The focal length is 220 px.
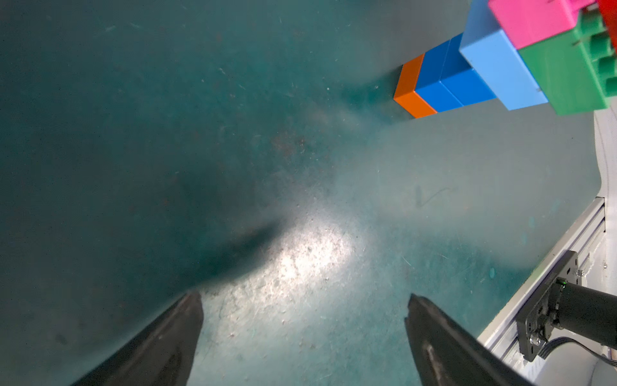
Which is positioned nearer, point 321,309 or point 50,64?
point 50,64

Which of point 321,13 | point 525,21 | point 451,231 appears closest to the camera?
point 525,21

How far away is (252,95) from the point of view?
0.404ft

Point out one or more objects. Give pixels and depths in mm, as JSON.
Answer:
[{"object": "orange brick", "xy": [411, 90], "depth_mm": 157}, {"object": "blue bricks", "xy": [448, 79], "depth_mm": 135}, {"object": "pink brick", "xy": [530, 20], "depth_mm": 85}]

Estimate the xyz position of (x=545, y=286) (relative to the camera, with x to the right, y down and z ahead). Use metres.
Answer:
(0.336, 0.130, 0.302)

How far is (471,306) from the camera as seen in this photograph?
234 millimetres

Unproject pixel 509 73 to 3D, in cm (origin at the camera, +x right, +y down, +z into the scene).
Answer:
(10.0, -5.2, 10.6)

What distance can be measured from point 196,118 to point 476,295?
311mm

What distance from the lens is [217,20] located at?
0.374 feet

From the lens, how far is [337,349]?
0.155 m

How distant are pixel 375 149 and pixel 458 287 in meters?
0.170

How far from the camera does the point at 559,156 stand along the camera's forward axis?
0.329m

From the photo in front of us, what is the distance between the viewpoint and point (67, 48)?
9.0cm

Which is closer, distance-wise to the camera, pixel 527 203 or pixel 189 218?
pixel 189 218

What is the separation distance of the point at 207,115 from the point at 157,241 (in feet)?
0.209

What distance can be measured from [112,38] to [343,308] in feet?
0.635

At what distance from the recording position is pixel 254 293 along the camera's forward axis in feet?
0.417

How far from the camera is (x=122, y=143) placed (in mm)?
98
